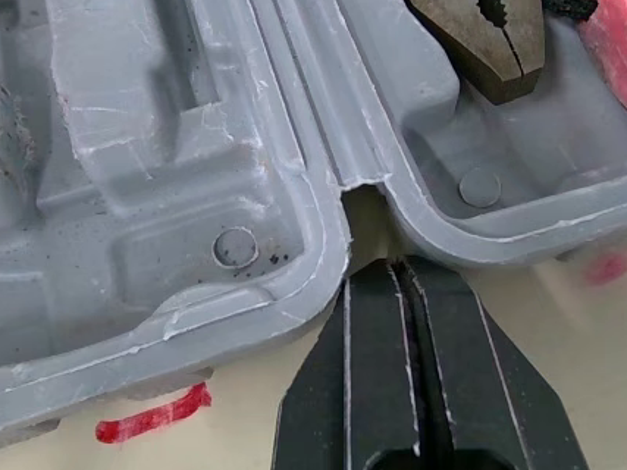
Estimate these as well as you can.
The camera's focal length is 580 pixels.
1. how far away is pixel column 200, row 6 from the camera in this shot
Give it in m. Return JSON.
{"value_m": 0.111}
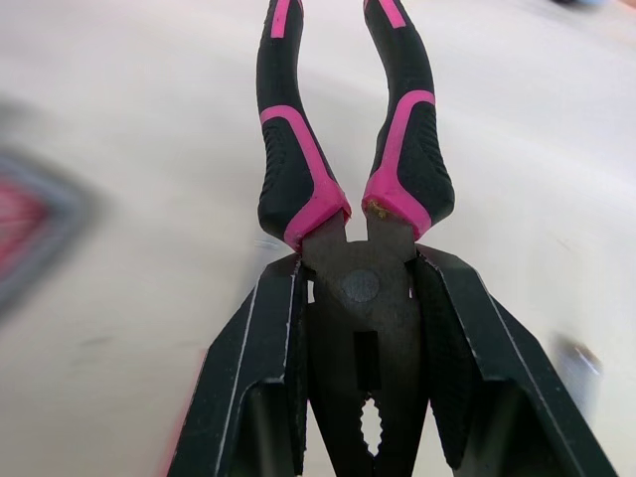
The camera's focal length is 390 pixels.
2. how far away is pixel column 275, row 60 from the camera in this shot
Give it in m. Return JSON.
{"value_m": 0.110}
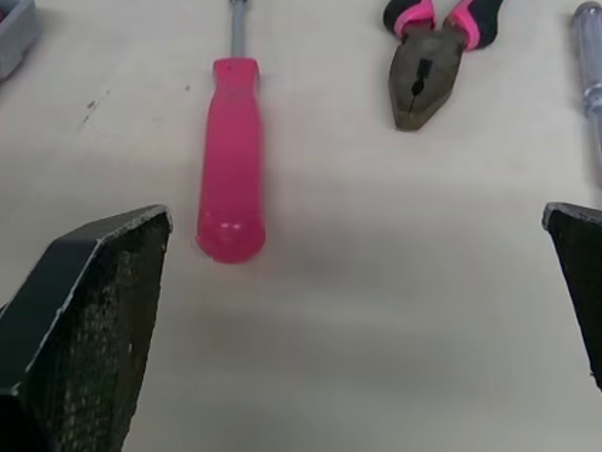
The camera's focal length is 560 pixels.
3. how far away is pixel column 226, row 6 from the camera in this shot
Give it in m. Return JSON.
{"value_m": 0.258}
